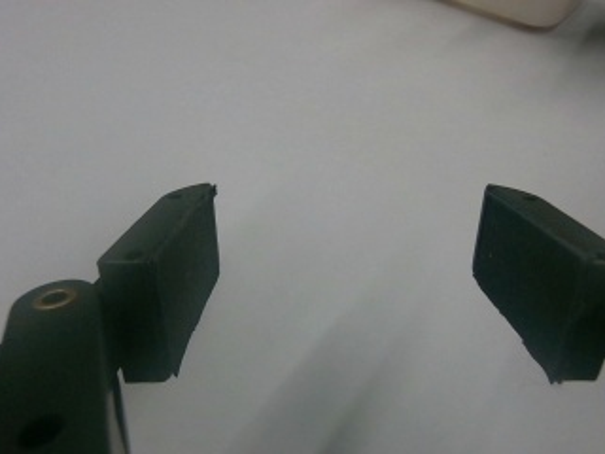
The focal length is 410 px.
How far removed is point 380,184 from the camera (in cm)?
19.5

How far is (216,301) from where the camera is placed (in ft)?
0.497

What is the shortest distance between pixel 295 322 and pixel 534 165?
0.155 meters

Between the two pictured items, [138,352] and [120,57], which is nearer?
[138,352]

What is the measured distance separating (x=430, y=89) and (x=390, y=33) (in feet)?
0.255

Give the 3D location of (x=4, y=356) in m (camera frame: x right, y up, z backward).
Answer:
(-0.043, -0.019, -0.061)

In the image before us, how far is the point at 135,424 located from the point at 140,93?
7.10 inches

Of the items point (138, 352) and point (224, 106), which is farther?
point (224, 106)

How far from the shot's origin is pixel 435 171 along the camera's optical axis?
0.669 ft

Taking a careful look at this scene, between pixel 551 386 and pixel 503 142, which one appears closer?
pixel 551 386

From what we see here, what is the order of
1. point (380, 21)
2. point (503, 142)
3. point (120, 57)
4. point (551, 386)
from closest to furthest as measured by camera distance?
1. point (551, 386)
2. point (503, 142)
3. point (120, 57)
4. point (380, 21)

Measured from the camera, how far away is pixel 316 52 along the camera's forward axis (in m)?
0.278

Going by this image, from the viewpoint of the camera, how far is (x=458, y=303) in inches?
6.07

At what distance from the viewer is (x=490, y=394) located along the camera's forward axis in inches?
5.21

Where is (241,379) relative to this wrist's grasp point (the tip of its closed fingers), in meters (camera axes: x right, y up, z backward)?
(-0.030, -0.054, -0.026)

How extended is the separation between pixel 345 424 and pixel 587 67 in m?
0.306

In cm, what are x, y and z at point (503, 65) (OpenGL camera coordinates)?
(14.1, 11.3, -28.0)

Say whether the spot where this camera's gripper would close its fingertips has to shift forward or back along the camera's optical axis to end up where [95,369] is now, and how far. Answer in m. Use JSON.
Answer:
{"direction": "back", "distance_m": 0.049}

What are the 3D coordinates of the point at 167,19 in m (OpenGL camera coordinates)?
(-0.097, 0.149, -0.299)

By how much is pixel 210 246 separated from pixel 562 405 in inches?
4.90

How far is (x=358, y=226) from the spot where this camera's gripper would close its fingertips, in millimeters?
72

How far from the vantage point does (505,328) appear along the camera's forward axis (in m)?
0.148

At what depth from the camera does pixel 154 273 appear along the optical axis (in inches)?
2.90

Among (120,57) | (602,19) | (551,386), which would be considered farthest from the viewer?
(602,19)

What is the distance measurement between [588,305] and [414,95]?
20.1 cm

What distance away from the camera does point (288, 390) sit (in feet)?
0.431

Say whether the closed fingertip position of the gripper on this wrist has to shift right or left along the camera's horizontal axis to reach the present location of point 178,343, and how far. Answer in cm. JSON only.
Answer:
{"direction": "left", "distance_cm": 3.5}
